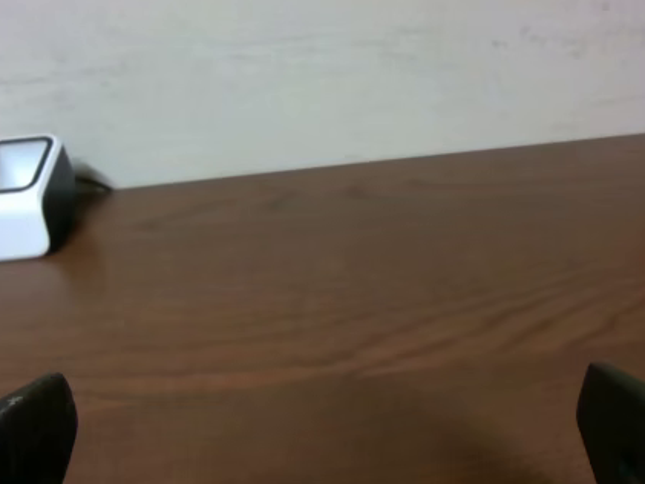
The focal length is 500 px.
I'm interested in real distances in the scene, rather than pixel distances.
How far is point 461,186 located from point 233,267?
0.27 metres

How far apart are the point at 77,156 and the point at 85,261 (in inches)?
6.84

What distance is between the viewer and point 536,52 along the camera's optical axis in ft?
1.88

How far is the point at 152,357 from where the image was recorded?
35.0 cm

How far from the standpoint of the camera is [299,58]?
0.55m

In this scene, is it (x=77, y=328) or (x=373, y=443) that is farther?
(x=77, y=328)

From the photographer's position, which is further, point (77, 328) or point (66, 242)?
point (66, 242)

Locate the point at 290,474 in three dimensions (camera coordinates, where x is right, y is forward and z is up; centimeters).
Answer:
(-1.7, 26.7, -12.4)

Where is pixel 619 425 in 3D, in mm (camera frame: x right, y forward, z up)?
(50, 85, -31)

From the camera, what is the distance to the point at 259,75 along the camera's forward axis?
55.3 cm

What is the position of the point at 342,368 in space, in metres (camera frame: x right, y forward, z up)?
(0.013, 0.330, -0.083)

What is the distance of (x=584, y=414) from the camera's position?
9.6 cm

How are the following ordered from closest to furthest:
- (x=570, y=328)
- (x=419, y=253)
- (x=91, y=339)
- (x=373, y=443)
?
(x=373, y=443) < (x=570, y=328) < (x=91, y=339) < (x=419, y=253)

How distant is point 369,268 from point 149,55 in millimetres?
336

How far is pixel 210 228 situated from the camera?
503 millimetres

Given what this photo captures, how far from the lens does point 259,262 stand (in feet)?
1.46

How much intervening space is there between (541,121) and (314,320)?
1.392 ft

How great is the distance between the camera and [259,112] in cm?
57.3

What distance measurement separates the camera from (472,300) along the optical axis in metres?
0.38

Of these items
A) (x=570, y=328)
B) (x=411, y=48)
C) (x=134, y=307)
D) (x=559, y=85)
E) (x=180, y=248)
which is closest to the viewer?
(x=570, y=328)

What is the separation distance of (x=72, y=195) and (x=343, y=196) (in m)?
0.30

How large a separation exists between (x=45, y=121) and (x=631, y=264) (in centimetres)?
60.4

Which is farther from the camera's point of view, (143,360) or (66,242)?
(66,242)
